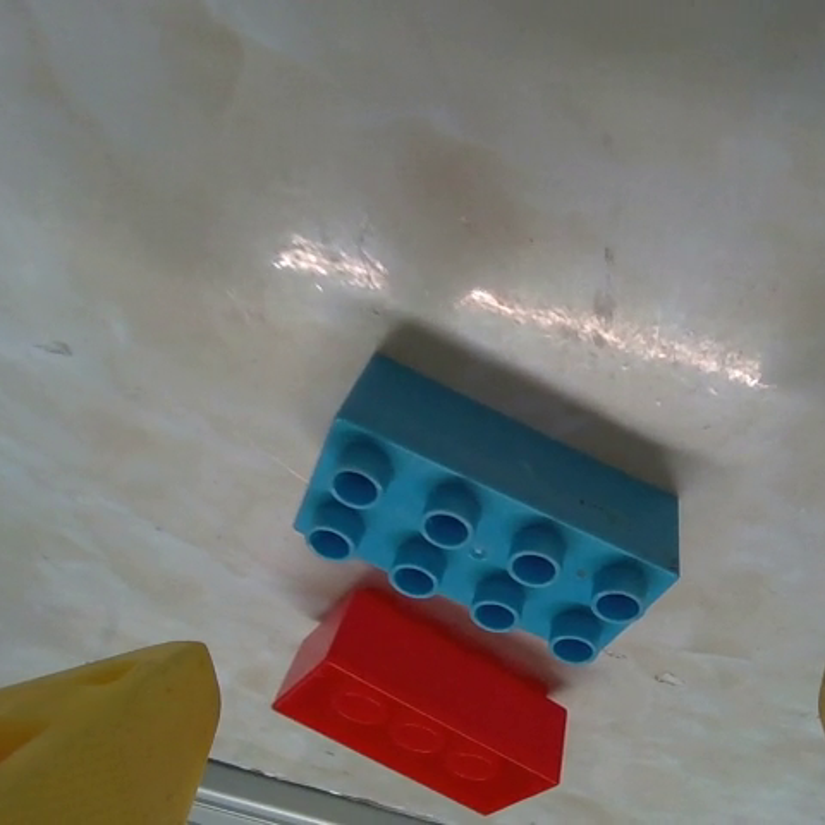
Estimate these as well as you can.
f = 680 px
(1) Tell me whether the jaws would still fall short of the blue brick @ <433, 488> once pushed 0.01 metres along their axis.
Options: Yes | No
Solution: Yes
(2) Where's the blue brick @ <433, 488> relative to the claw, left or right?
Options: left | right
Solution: left
